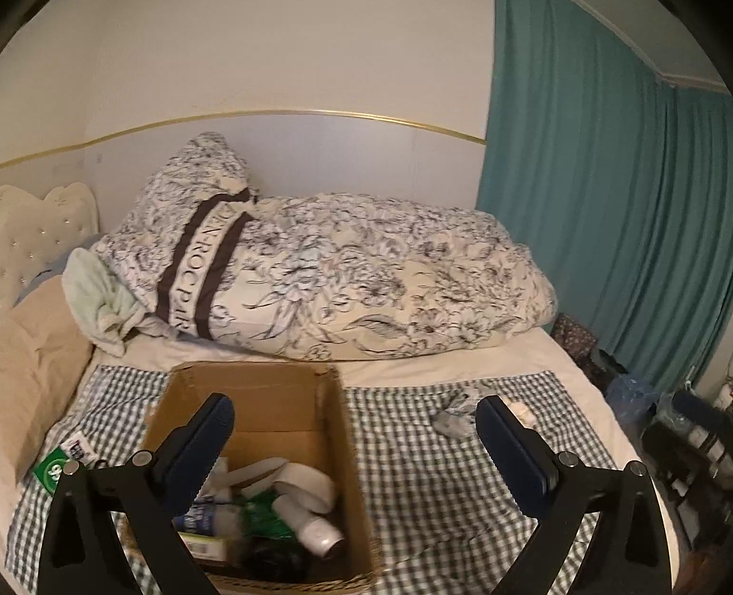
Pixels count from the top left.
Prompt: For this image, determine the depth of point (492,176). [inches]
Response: 49.6

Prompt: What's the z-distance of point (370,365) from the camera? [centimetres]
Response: 61.8

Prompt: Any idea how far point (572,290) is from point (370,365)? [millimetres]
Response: 1744

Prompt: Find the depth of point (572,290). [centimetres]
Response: 164.6

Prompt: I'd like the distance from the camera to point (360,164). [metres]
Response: 1.160

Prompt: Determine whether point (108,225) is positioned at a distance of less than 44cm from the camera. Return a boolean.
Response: False

